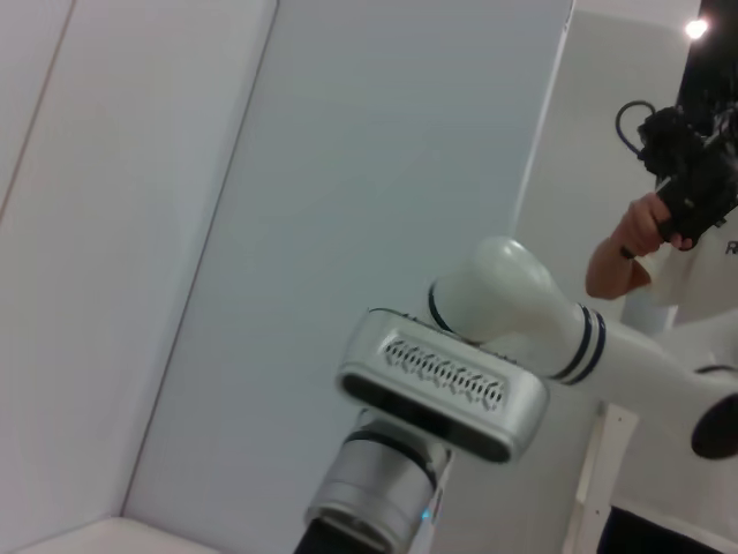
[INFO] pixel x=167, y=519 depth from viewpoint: 92.3 cm
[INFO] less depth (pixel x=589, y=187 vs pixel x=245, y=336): pixel x=245, y=336
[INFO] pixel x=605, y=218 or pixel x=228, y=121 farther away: pixel x=605, y=218
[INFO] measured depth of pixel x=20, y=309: 64.2 cm
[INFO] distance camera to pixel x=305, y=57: 98.5 cm
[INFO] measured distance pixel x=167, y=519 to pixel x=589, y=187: 142.6 cm
